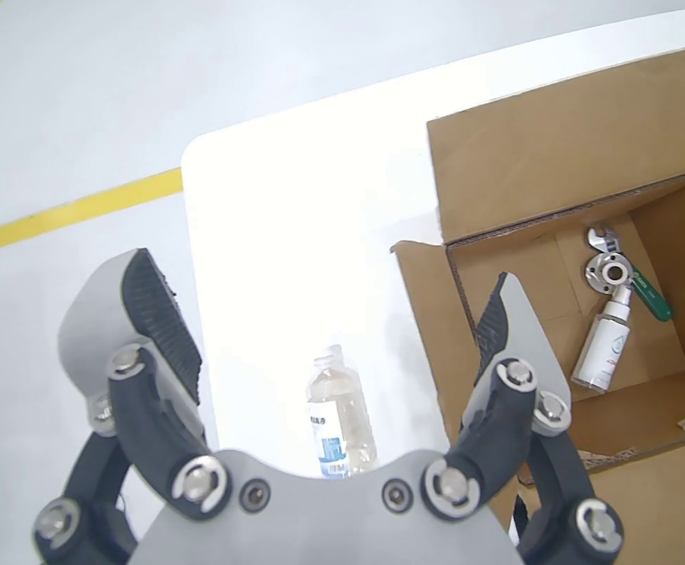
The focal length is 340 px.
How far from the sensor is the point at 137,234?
1230mm

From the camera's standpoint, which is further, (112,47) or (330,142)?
(112,47)

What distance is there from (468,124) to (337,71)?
3.707ft

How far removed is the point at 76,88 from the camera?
1293 millimetres

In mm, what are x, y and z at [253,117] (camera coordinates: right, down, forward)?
(-335, -617, 1199)

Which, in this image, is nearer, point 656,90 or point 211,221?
point 656,90

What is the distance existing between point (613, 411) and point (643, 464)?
0.372ft

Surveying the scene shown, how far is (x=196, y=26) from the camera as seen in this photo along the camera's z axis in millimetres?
1258

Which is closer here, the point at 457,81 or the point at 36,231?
the point at 457,81

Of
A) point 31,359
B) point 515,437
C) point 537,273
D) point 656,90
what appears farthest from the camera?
point 31,359

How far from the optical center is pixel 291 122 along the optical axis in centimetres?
52.0

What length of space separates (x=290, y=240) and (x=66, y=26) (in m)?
1.85

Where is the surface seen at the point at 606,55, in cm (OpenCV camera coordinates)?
(41.1, -35.0, 48.2)

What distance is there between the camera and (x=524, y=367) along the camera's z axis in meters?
0.09

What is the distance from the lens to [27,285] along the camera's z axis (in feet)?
4.13

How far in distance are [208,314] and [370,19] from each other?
129.1 centimetres

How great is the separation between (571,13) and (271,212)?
142.9cm

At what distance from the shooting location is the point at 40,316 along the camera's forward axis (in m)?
1.24

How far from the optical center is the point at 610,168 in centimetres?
29.8

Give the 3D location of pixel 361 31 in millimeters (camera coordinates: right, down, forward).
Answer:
(72, -944, 1185)

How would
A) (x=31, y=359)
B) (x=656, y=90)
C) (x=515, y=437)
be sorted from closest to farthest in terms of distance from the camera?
(x=515, y=437) < (x=656, y=90) < (x=31, y=359)

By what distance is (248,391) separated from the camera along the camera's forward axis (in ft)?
1.58

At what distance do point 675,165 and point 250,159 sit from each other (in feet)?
1.72
